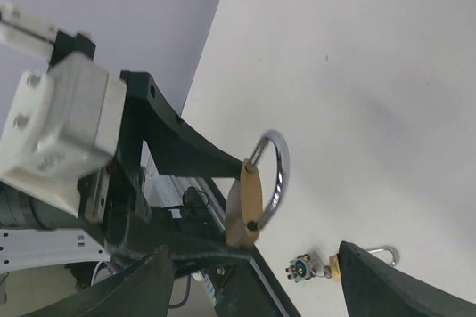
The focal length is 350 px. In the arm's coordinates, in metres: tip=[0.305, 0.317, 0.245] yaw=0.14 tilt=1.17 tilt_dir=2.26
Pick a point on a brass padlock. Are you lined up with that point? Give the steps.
Brass padlock: at (245, 216)
Going straight down, the gripper lands at: (468, 232)
Gap right in the picture ≈ -0.077 m
Gap up in the picture ≈ 0.013 m
Picture right, in the arm's axes = (cos(yaw), sin(yaw)) = (cos(0.14), sin(0.14)) = (0.990, 0.140)
Picture up, in the arm's axes = (-sin(yaw), cos(yaw)) = (-0.140, 0.990)
Move = gap right * picture right + gap up * picture up = -0.077 * (0.990, 0.140) + 0.013 * (-0.140, 0.990) = (-0.078, 0.002) m
Target = tip + move = (0.305, 0.317) + (-0.078, 0.002) = (0.227, 0.319) m
Length of the move = sqrt((-0.078)^2 + 0.002^2) = 0.078 m
Lined up (within 0.02 m)? 0.078 >= 0.02, so no
